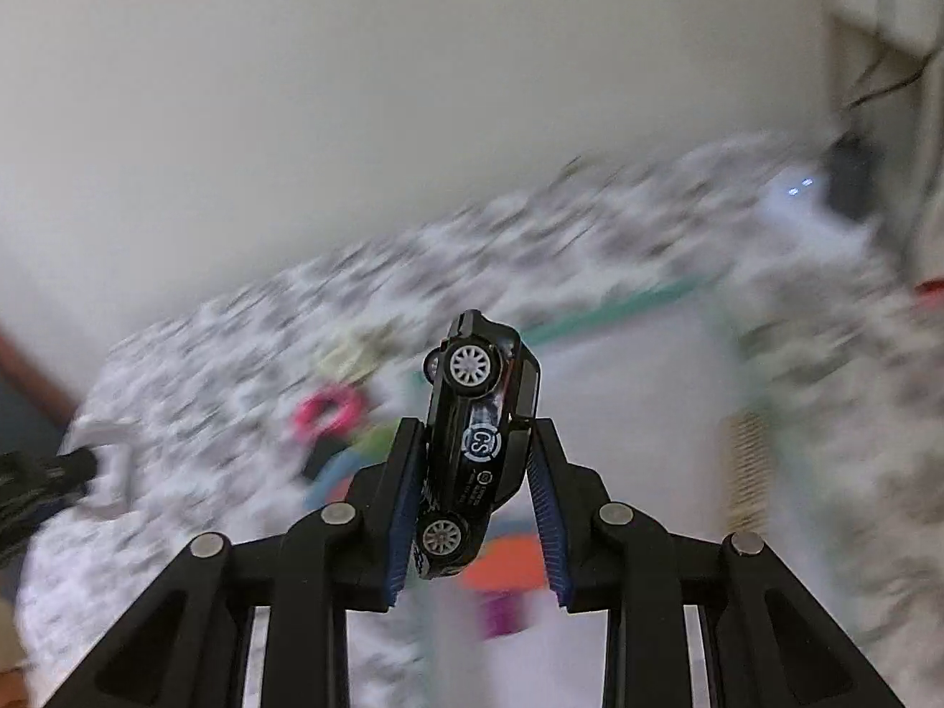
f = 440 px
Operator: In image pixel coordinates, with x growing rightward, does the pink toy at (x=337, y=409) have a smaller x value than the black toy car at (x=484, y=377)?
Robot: yes
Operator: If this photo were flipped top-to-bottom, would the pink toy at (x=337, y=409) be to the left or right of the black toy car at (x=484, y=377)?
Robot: left
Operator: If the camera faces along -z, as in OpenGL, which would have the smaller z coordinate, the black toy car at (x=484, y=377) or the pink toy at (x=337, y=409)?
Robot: the pink toy
